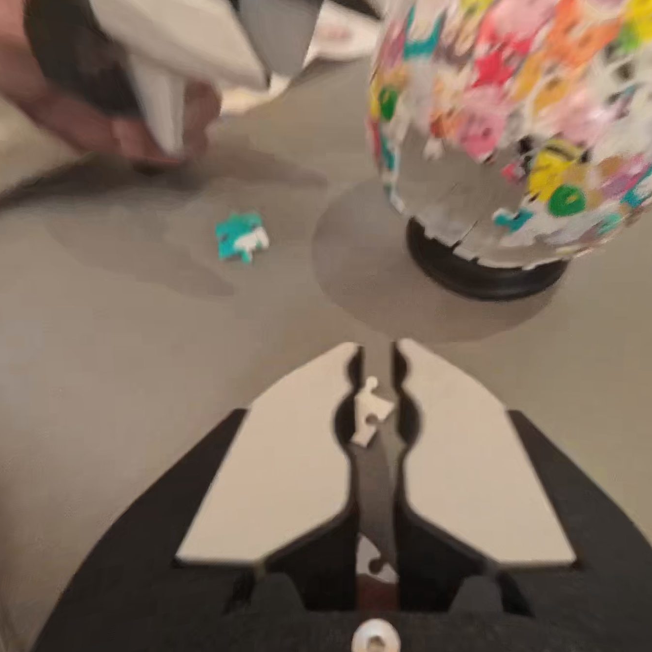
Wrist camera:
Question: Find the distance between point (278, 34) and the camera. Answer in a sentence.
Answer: It's about 21.6 centimetres away.

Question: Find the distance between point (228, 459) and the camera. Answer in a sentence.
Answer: It's about 8.1 centimetres away.

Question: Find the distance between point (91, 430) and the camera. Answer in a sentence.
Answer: It's about 19.0 centimetres away.

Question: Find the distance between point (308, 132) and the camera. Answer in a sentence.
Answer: It's about 29.3 centimetres away.

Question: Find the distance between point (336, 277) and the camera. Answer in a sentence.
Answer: It's about 22.0 centimetres away.

